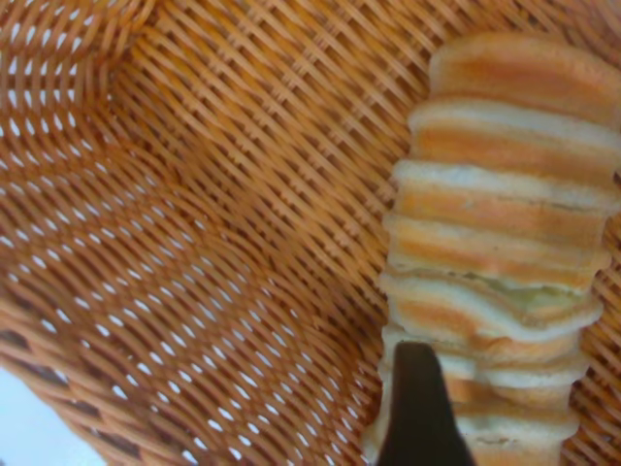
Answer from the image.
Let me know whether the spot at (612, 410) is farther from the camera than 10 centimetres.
Yes

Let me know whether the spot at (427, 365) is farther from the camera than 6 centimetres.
Yes

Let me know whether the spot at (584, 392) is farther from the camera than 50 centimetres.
No

